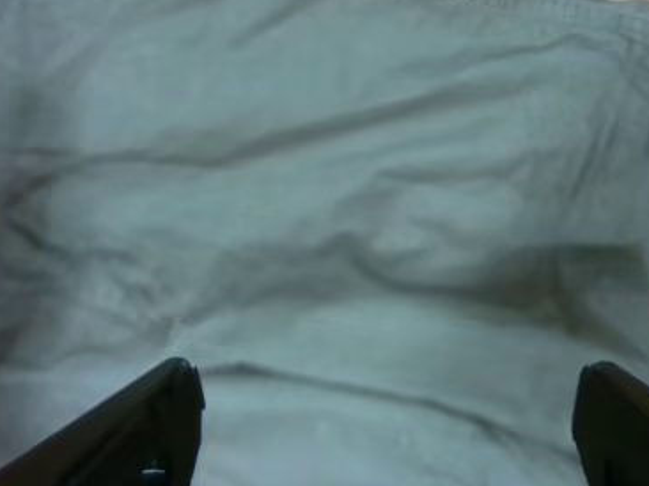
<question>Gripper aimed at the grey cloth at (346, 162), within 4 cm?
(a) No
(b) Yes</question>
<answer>(a)</answer>
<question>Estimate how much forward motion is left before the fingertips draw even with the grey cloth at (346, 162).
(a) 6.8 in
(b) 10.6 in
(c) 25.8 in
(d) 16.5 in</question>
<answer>(b)</answer>
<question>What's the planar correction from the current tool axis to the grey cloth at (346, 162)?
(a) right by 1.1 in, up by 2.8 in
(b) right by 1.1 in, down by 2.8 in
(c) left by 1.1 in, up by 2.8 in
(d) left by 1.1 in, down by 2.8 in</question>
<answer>(d)</answer>
